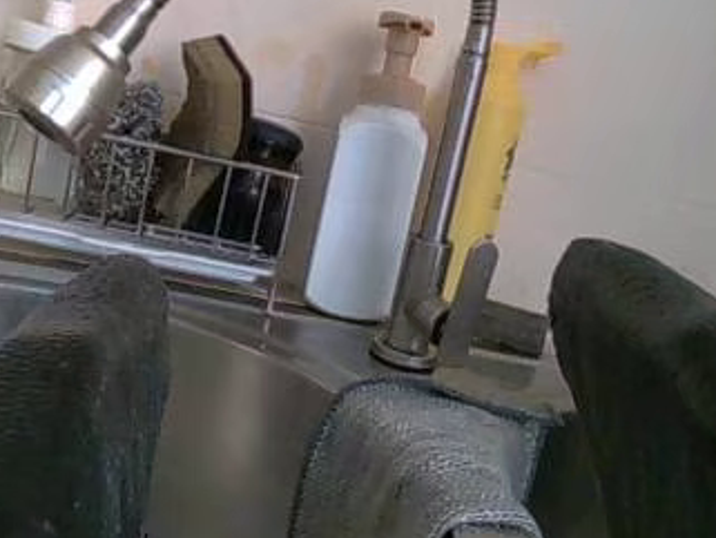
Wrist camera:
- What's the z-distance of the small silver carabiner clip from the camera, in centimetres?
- can't see any small silver carabiner clip
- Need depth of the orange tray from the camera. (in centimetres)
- no orange tray in view
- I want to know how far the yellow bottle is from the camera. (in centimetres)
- around 58.1 centimeters
